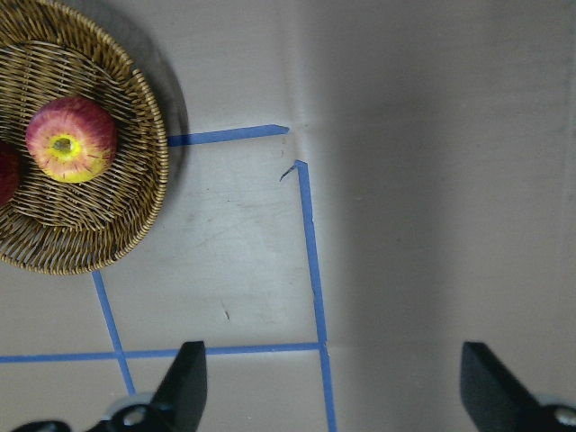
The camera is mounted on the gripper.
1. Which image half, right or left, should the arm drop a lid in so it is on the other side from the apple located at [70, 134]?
right
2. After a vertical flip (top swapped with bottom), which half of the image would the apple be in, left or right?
left
